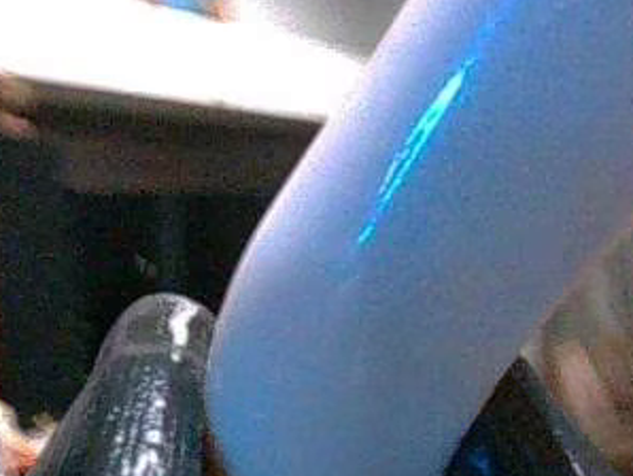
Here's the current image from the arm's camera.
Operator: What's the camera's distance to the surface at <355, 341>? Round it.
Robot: 0.07 m
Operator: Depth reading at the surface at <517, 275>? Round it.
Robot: 0.07 m
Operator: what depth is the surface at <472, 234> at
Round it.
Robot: 0.07 m
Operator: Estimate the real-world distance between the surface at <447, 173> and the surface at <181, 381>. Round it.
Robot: 0.03 m
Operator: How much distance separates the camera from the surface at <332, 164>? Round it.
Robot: 0.07 m
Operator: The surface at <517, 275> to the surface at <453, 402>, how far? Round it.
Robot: 0.01 m
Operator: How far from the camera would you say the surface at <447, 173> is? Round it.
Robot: 0.06 m
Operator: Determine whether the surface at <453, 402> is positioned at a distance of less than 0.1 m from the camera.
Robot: yes
